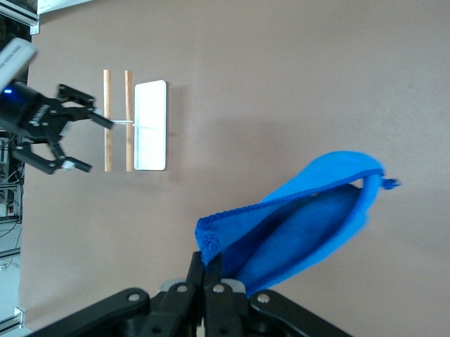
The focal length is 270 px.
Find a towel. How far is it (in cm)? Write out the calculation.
Pixel: (271, 239)
Opposite edges: (282, 186), (320, 260)
Apparent size = √((320 - 282)² + (260 - 186)²) = 83 px
Actual size ≈ 5.7 cm
Depth = focal length × actual size / apparent size = 270 × 5.7 / 83 = 18.5 cm
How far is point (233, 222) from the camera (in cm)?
17.1
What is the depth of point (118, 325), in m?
0.099
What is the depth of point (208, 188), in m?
0.674
